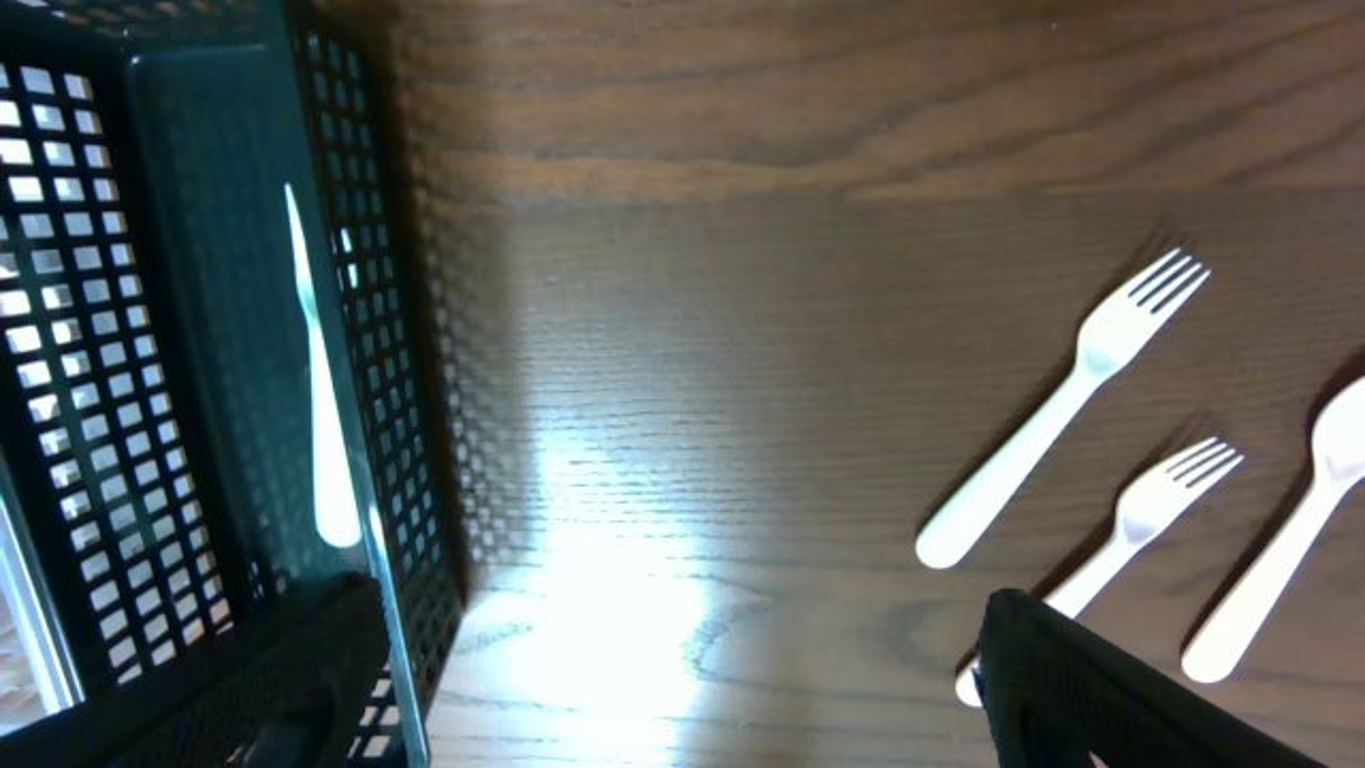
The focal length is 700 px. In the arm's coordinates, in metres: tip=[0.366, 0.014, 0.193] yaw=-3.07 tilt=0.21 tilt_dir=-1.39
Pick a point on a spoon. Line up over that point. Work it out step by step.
Spoon: at (1225, 636)
Spot straight below the gripper: (689, 356)
Gap right in the image ≈ 0.244 m
Gap up in the image ≈ -0.126 m
Image right, in the arm's axes = (cos(yaw), sin(yaw)) = (cos(-3.07), sin(-3.07)) = (-0.997, -0.072)
Image up, in the arm's axes = (-sin(yaw), cos(yaw)) = (0.072, -0.997)
Move = gap right · image right + gap up · image up = 0.244 · (-0.997, -0.072) + (-0.126) · (0.072, -0.997) = (-0.252, 0.108) m
Target = tip + move = (0.366, 0.014) + (-0.252, 0.108) = (0.114, 0.122) m
Distance to move = √((-0.252)² + 0.108²) = 0.274 m
Lined up before the move (within 0.02 m)? 0.274 ≥ 0.02, so no
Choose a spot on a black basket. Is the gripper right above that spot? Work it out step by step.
Black basket: at (186, 105)
Spot straight below the gripper: (689, 356)
Gap right in the image ≈ -0.201 m
Gap up in the image ≈ 0.101 m
Image right, in the arm's axes = (cos(yaw), sin(yaw)) = (cos(-3.07), sin(-3.07)) = (-0.997, -0.072)
Image up, in the arm's axes = (-sin(yaw), cos(yaw)) = (0.072, -0.997)
Move = gap right · image right + gap up · image up = -0.201 · (-0.997, -0.072) + 0.101 · (0.072, -0.997) = (0.208, -0.086) m
Target = tip + move = (0.366, 0.014) + (0.208, -0.086) = (0.574, -0.072) m
Distance to move = √(0.208² + (-0.086)²) = 0.225 m
Lined up (within 0.02 m)? 0.225 ≥ 0.02, so no
